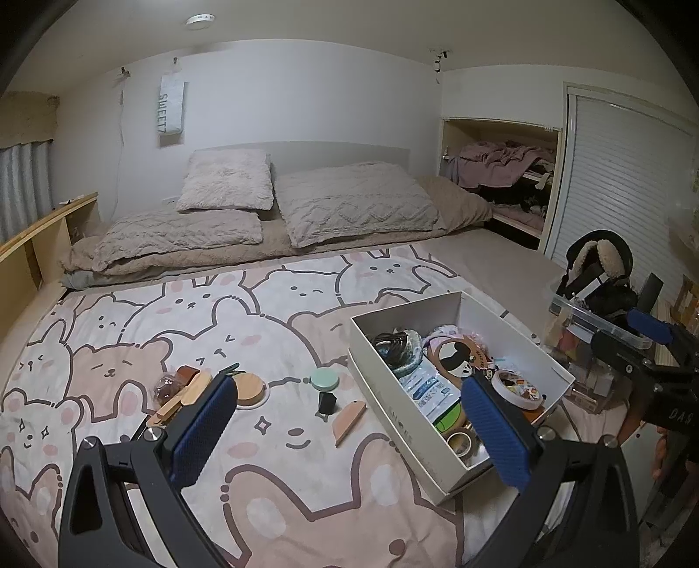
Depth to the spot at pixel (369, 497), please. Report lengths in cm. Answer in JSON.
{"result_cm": 28}
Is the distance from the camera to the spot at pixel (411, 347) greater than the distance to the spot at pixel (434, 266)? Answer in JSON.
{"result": false}
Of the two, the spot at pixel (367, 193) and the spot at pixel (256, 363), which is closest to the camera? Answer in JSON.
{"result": "spot at pixel (256, 363)"}
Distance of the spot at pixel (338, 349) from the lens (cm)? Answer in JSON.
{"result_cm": 54}
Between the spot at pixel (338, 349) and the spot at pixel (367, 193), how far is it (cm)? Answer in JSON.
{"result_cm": 75}
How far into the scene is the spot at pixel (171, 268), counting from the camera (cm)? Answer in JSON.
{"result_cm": 77}
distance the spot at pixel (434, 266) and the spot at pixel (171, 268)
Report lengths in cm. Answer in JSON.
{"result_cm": 90}
